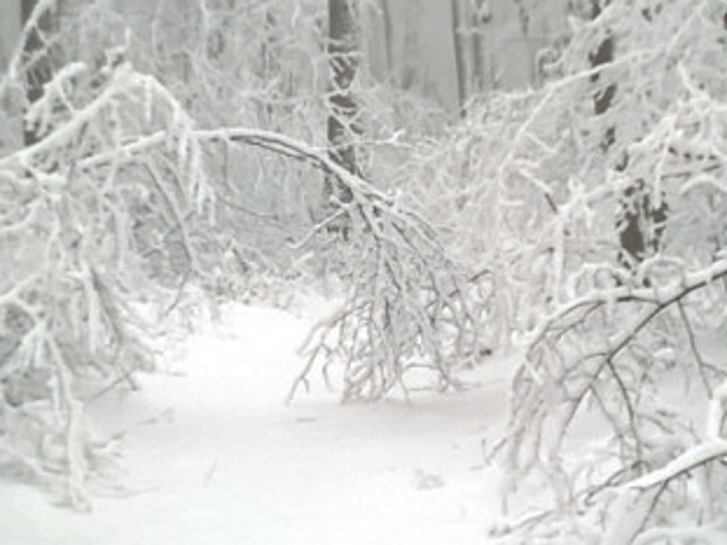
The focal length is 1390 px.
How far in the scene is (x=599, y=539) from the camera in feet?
16.9

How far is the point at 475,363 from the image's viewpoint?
8968 millimetres

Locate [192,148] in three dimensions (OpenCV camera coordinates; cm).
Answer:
(-79, -57, 631)

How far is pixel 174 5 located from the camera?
1732 centimetres

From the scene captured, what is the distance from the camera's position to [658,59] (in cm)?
780

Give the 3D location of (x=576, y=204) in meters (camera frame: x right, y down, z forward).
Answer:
(1.02, -0.33, 6.74)

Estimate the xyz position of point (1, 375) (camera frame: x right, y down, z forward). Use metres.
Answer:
(-1.60, 0.45, 6.14)

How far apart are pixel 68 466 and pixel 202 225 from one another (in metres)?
1.58

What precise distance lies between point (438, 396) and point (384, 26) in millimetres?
18891

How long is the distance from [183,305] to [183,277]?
62 cm

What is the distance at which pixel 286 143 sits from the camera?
277 inches

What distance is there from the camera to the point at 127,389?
8.67 m

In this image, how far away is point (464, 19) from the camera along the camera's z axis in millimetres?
24380

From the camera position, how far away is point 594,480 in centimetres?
613

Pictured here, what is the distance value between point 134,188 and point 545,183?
304 cm

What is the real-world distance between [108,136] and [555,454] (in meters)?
2.82

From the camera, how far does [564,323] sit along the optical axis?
4.95m

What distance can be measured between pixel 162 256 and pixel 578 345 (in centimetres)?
402
